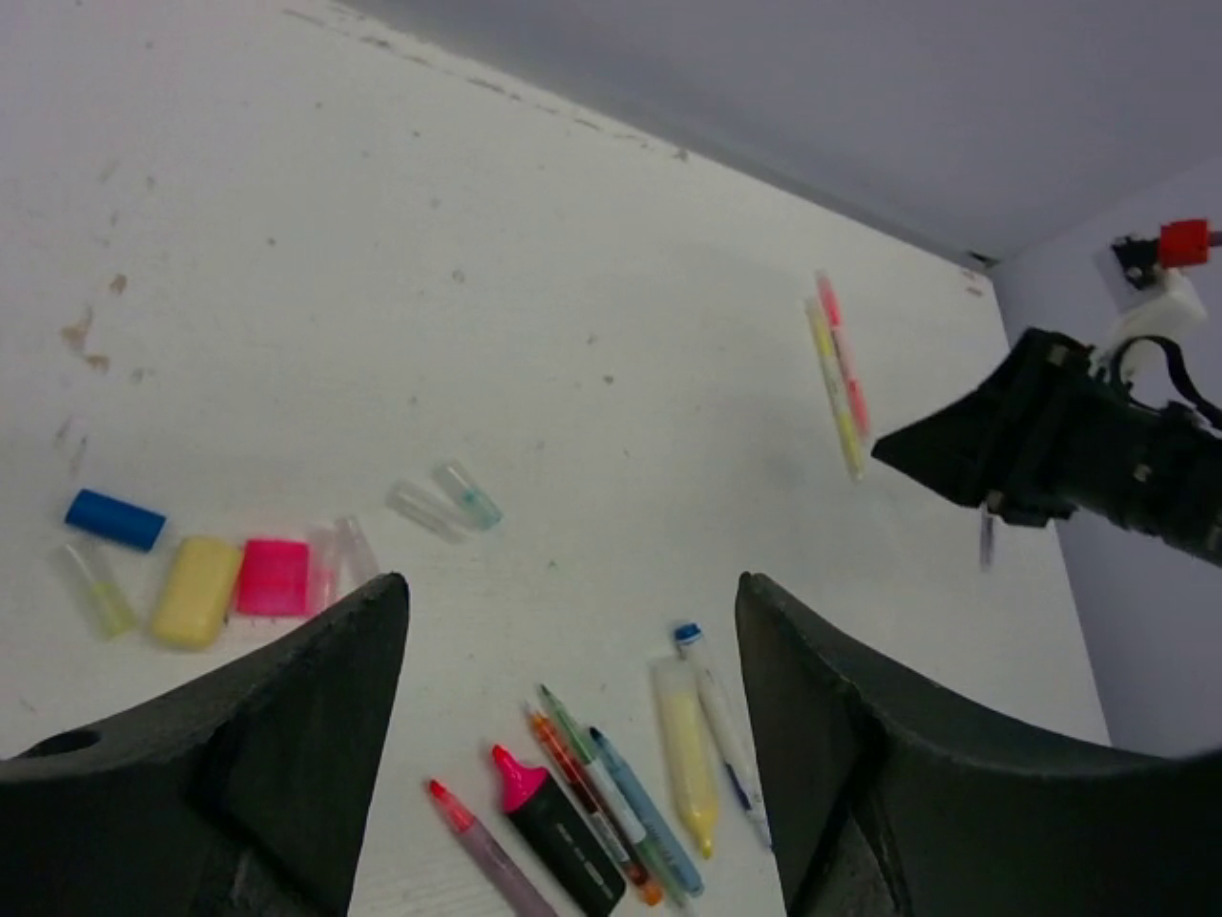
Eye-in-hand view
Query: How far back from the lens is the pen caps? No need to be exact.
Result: ~298 millimeters
